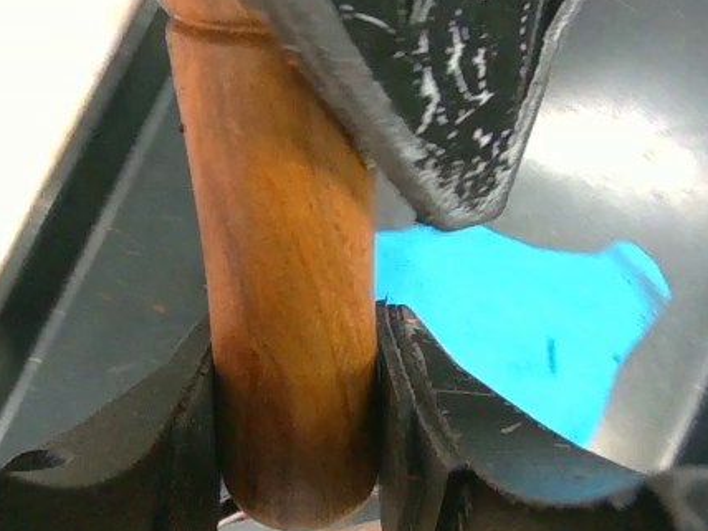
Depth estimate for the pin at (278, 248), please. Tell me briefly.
It's roughly 93 mm from the lens.
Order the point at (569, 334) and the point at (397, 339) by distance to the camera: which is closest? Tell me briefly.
The point at (397, 339) is closest.
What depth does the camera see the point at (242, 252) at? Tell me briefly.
95 mm or so.
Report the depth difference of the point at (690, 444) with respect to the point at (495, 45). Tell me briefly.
Looks like 166 mm.
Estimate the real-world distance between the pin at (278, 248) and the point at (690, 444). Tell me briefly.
Somewhere around 208 mm.
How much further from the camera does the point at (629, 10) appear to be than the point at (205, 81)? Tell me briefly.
172 mm farther.
